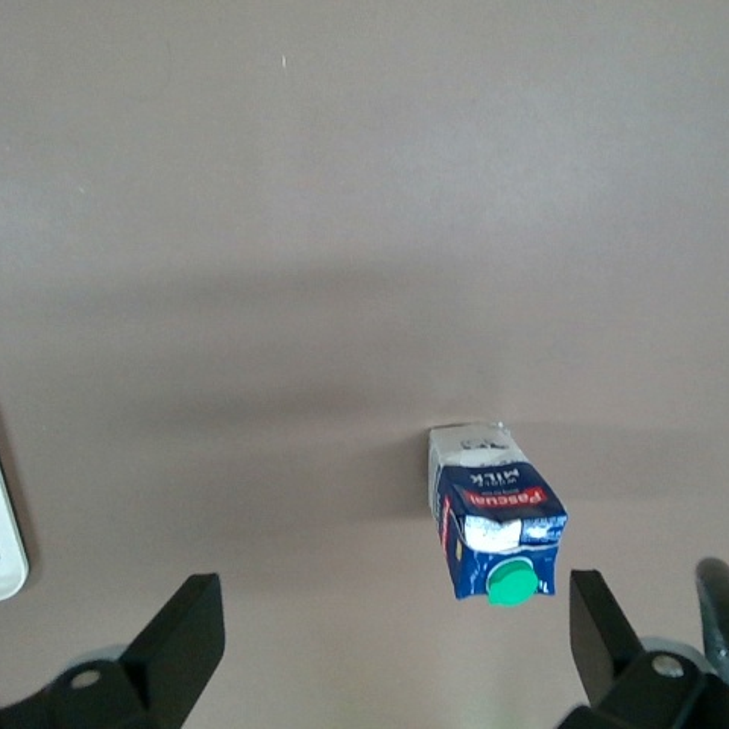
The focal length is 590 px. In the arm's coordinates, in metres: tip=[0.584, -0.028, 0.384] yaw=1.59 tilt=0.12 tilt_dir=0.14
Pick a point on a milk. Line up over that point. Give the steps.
Milk: at (492, 524)
Spot straight below the gripper: (412, 332)
Offset right in the image ≈ 0.050 m
Offset up in the image ≈ -0.085 m
Image right, in the arm's axes = (cos(yaw), sin(yaw)) = (cos(1.59), sin(1.59)) = (-0.019, 1.000)
Image up, in the arm's axes = (-sin(yaw), cos(yaw)) = (-1.000, -0.019)
Move = offset right * image right + offset up * image up = 0.050 * (-0.019, 1.000) + (-0.085) * (-1.000, -0.019) = (0.084, 0.052) m
New position = tip + move = (0.584, -0.028) + (0.084, 0.052) = (0.668, 0.024) m
Distance to move = sqrt(0.084^2 + 0.052^2) = 0.099 m
Lined up before moving (within 0.02 m)? 0.099 >= 0.02, so no
